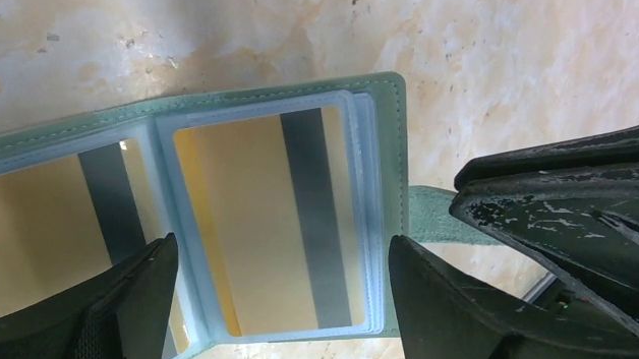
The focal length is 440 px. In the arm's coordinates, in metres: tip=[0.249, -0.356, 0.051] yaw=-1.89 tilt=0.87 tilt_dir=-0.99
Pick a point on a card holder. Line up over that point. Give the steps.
Card holder: at (260, 172)
Where the gripper would land: (276, 244)
Offset right in the picture ≈ -0.005 m
Offset up in the picture ≈ 0.026 m
Picture right, in the arm's axes = (cos(yaw), sin(yaw)) = (cos(-1.89), sin(-1.89)) = (-0.314, -0.949)
Picture up, in the arm's axes = (-sin(yaw), cos(yaw)) = (0.949, -0.314)
Move = offset right × picture right + offset up × picture up = -0.005 × (-0.314, -0.949) + 0.026 × (0.949, -0.314) = (0.026, -0.003) m
Target = tip + move = (0.249, -0.356) + (0.026, -0.003) = (0.275, -0.359) m
Distance to move = √(0.026² + (-0.003)²) = 0.026 m
Lined up before the move (within 0.02 m)? 0.026 ≥ 0.02, so no
